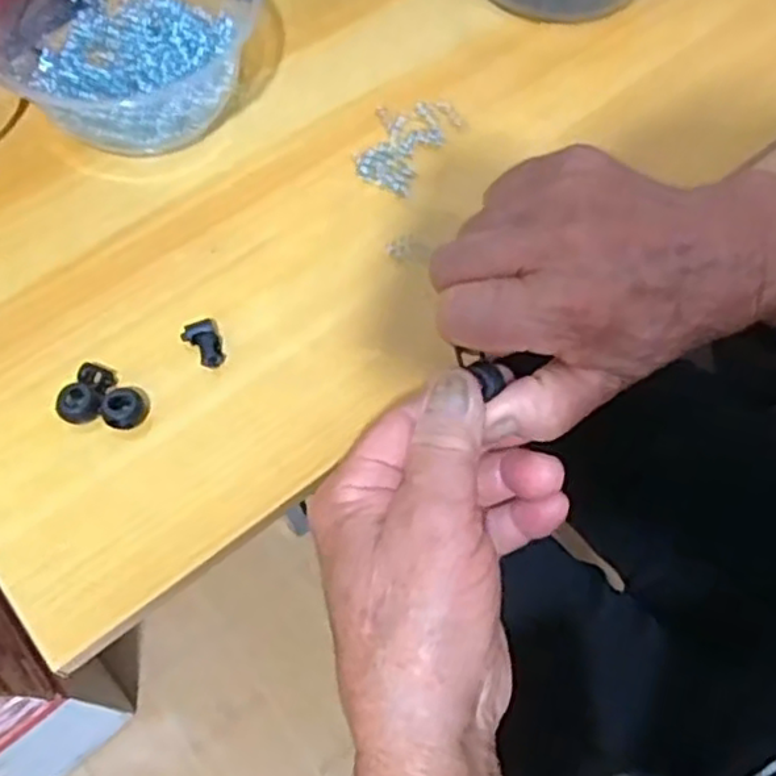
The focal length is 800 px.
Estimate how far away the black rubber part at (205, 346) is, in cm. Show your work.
Opposite edges: (196, 321), (213, 368)
Physical size ≈ 2.2 cm
Size in pixels = sqrt((213 - 196)^2 + (368 - 321)^2) = 50 px
Depth = focal length * physical size / size in pixels = 800 * 2.2 / 50 = 35.2 cm
